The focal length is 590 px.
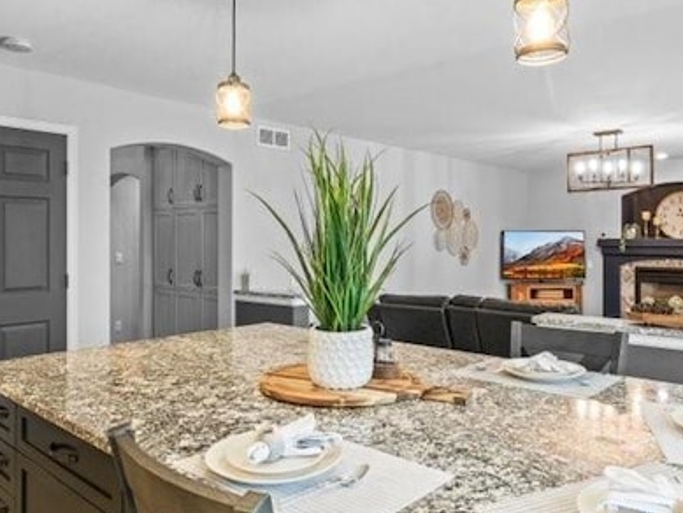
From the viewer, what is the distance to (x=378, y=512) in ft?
3.17

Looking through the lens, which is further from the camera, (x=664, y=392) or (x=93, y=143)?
(x=93, y=143)

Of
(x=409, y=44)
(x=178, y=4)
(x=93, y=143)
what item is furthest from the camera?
(x=93, y=143)

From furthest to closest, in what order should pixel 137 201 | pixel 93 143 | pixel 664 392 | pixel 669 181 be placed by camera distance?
pixel 669 181 > pixel 137 201 > pixel 93 143 > pixel 664 392

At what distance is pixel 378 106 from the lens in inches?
193

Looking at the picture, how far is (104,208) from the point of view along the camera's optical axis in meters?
4.20

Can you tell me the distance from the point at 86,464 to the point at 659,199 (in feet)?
28.5

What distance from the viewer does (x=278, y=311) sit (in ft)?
15.4

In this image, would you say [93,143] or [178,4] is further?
[93,143]

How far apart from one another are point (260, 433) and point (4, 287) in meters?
3.10

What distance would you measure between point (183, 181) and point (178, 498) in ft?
17.3

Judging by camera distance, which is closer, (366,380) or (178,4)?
(366,380)

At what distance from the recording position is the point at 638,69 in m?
3.81

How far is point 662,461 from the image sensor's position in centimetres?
117

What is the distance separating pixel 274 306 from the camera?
474cm

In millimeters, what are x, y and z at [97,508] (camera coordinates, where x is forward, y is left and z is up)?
(1377, 553, -571)

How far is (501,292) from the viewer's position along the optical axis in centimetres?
880

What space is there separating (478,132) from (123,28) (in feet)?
12.7

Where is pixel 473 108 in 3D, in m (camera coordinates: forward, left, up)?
(4.92, -1.10, 1.24)

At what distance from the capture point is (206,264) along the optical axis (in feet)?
17.8

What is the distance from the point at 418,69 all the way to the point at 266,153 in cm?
189

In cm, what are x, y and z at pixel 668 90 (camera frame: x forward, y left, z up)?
(433, -243, 123)

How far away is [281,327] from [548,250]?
683 cm
